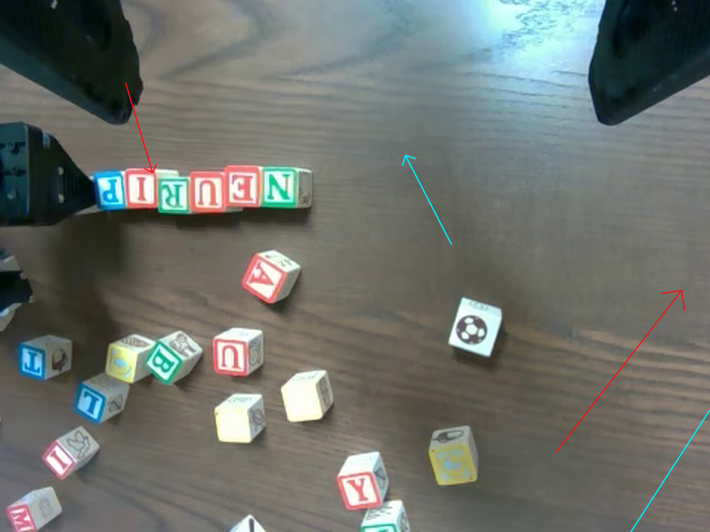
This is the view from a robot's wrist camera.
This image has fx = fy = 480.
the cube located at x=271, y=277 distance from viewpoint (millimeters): 368
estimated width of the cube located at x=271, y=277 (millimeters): 39
